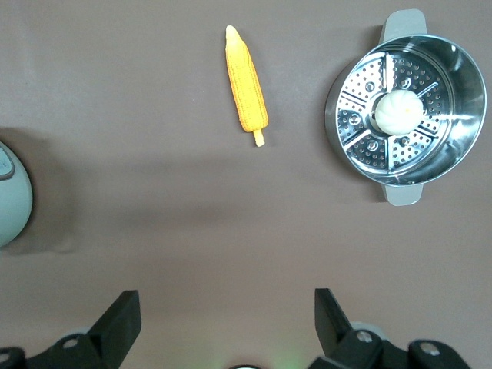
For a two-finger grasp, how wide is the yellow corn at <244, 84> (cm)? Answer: 4.6 centimetres
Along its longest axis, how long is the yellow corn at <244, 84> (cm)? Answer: 20.8 centimetres
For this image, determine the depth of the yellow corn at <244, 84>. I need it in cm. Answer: 49.9 centimetres
